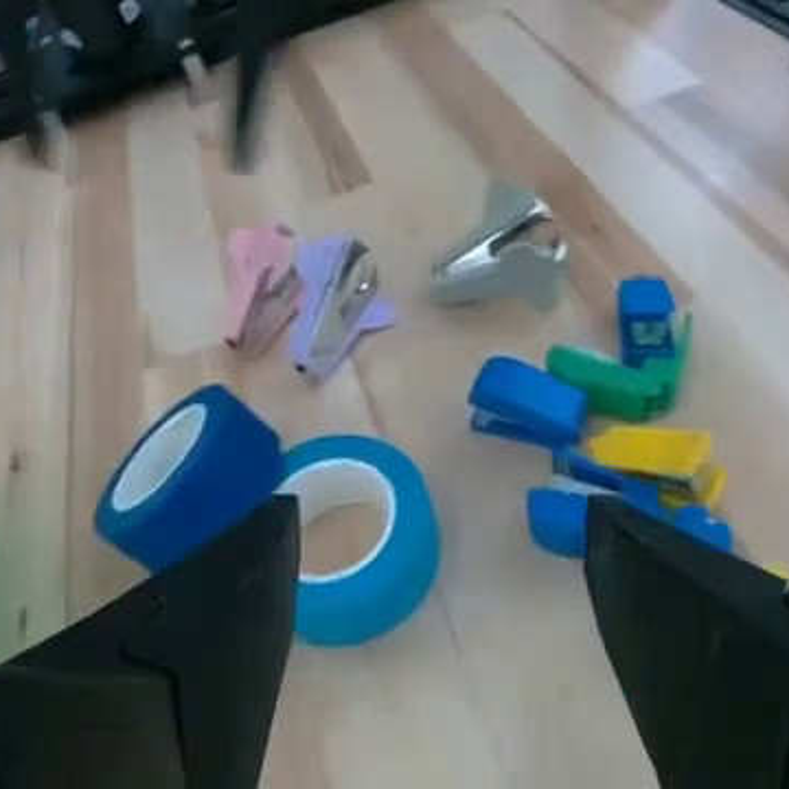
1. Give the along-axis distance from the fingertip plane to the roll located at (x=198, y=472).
9 centimeters.
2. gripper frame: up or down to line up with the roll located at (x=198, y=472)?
Down.
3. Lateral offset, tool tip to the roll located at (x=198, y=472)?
6 centimeters left.
